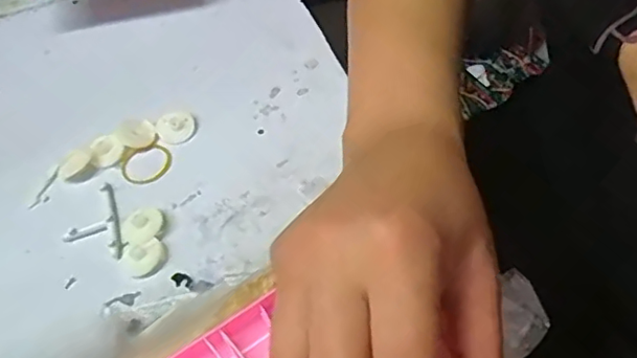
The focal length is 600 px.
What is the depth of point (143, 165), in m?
0.37
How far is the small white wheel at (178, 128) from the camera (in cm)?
38.0
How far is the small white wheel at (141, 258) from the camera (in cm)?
32.6
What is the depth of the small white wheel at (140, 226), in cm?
33.7
